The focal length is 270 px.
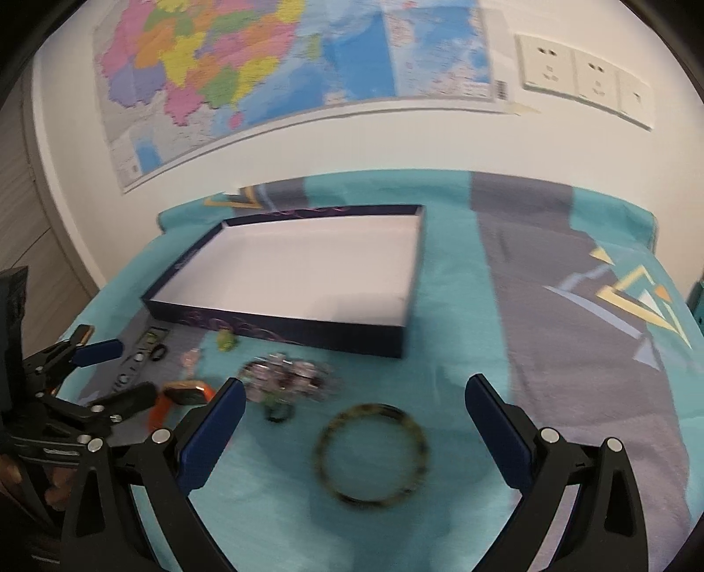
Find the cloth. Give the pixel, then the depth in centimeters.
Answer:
(572, 330), 15.9 centimeters

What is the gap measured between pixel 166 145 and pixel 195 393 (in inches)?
22.26

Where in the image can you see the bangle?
(372, 456)

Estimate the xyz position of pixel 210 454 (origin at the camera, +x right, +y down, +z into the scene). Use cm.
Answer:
(-4.7, 5.0, 7.0)

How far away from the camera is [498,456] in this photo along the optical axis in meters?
0.072

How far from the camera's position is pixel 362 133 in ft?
1.104

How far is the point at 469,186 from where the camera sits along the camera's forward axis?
0.326m

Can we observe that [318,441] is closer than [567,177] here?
Yes

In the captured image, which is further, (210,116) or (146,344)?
(210,116)

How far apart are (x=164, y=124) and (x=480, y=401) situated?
2.221ft

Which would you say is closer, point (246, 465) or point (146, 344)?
point (246, 465)

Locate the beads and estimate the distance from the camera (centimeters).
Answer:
[286, 379], 17.8 centimeters

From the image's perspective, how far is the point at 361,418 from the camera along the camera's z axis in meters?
0.152

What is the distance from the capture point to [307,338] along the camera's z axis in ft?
0.618

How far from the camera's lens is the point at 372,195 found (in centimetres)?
37.7

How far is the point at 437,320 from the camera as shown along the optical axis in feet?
0.647

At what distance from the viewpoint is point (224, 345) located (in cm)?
20.6

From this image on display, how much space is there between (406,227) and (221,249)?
0.848ft

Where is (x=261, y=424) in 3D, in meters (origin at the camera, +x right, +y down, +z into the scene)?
(-0.061, 0.079, 0.157)

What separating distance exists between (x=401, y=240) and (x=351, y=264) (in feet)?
0.214
